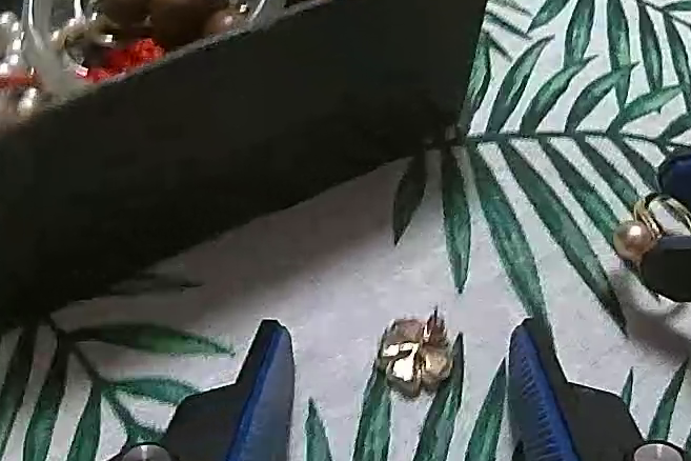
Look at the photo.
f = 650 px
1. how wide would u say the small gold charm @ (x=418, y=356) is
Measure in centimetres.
I'd estimate 1.6 centimetres.
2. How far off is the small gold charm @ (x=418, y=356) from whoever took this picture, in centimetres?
Somewhere near 12.8 centimetres.
